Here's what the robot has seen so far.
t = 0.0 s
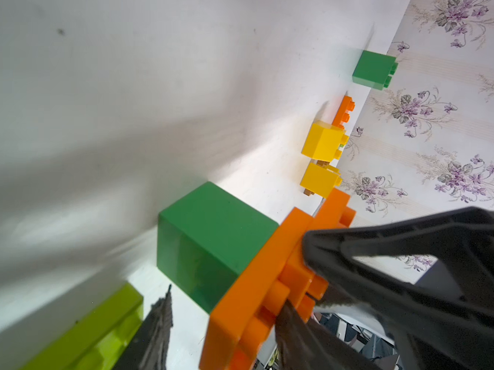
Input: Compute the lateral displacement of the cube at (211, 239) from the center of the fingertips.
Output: Left: 0.005 m
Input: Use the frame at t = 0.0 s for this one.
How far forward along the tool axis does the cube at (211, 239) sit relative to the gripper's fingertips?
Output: 0.013 m
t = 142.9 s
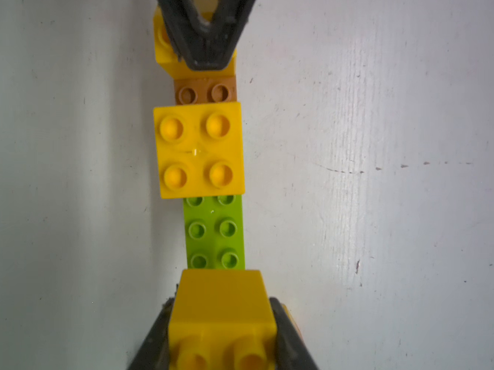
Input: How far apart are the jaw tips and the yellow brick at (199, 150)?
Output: 0.059 m
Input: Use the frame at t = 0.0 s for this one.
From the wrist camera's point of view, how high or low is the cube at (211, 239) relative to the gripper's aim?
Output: Up: 0.022 m
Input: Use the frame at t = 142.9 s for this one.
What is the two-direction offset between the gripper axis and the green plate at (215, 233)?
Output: Left: 0.004 m, up: 0.012 m
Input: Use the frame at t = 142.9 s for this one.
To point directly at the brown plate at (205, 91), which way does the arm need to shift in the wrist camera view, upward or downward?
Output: Up
